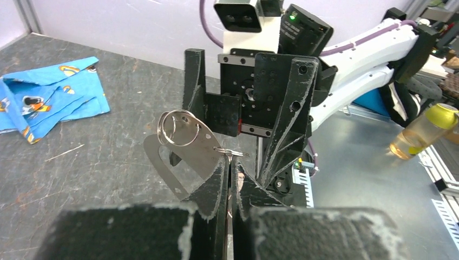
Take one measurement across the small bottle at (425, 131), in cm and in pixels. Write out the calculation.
True size ≈ 7.1 cm
Edges: (416, 119), (433, 142)
Size in the image = √((433 − 416)² + (142 − 119)²) = 29 px
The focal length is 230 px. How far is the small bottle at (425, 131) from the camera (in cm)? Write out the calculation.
Depth = focal length × true size ÷ size in the image = 230 × 7.1 ÷ 29 = 56.3 cm
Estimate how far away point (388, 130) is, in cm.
76.1
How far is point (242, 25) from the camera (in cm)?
23.3
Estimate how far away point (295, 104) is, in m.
0.215
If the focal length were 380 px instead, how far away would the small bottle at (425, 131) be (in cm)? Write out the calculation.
Depth = focal length × true size ÷ size in the image = 380 × 7.1 ÷ 29 = 93.0 cm
